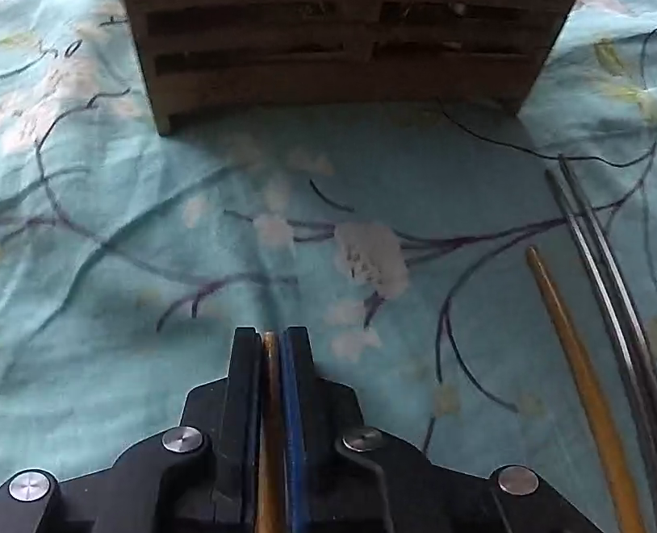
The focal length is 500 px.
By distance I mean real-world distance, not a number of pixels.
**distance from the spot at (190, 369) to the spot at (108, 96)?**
about 104 mm

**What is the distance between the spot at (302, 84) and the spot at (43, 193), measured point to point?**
about 91 mm

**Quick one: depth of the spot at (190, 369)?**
about 123 mm

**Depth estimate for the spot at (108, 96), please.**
about 161 mm

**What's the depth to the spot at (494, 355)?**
about 133 mm

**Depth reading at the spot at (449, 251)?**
about 146 mm

